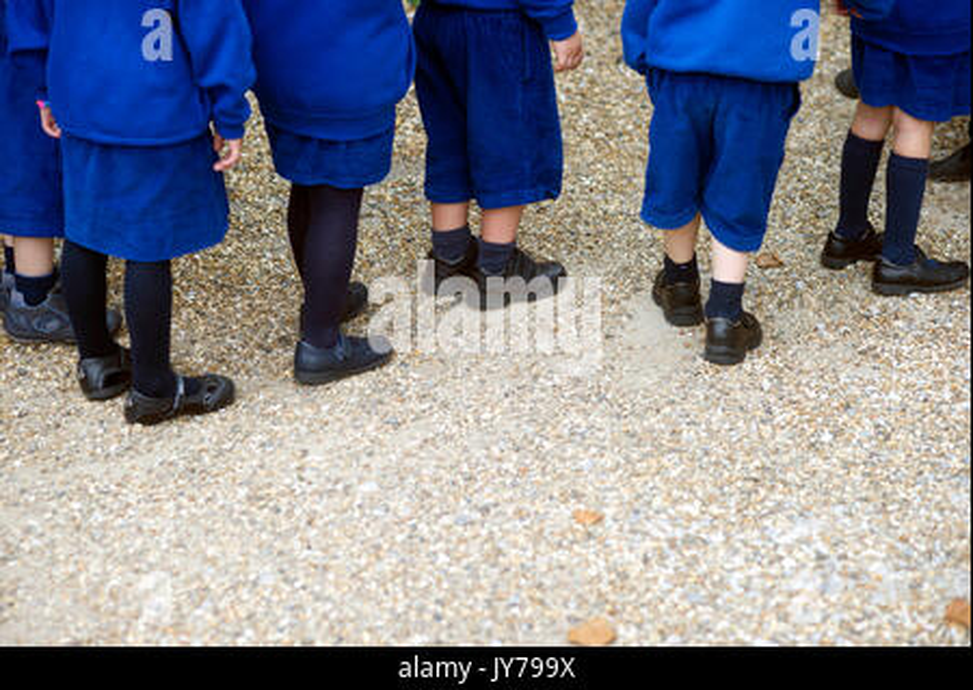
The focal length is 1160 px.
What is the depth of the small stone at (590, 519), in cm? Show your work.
Opposite edges: (573, 515), (604, 519)
True size ≈ 7.4 cm
Size in pixels = sqrt((604 - 573)^2 + (519 - 515)^2) = 31 px
Distance = focal length * true size / size in pixels = 1160 * 7.4 / 31 = 276.9 cm
